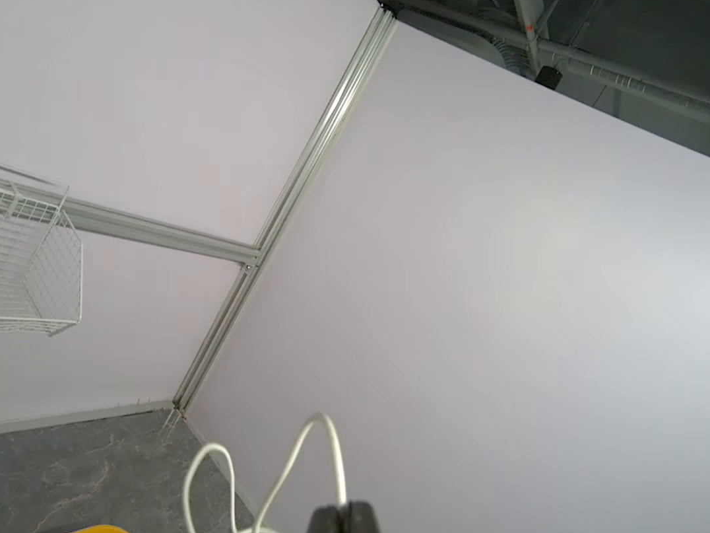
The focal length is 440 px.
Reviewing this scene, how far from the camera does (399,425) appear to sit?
82.7 cm

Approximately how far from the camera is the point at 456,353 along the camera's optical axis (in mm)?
799

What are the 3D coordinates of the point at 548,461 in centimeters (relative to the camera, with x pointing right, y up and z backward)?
(30.3, -28.8, -70.9)

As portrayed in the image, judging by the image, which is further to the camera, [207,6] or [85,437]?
[85,437]

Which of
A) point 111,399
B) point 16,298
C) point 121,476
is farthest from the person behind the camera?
point 111,399

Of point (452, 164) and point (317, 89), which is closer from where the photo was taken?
point (452, 164)

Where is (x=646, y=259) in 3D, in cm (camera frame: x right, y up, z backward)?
(43.5, 0.9, -69.2)

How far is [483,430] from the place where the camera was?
760 millimetres

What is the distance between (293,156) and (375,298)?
343 millimetres

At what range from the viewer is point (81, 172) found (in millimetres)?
638

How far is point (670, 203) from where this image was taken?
68.8 centimetres

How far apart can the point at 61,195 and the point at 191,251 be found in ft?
0.91

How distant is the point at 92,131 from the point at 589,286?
77.9 cm

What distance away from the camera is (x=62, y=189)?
2.063 feet

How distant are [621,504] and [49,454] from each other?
0.91 metres

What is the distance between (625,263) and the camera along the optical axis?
70.4 cm

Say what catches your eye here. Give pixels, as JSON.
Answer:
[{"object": "thick white cable", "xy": [332, 452]}]

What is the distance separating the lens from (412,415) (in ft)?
2.69
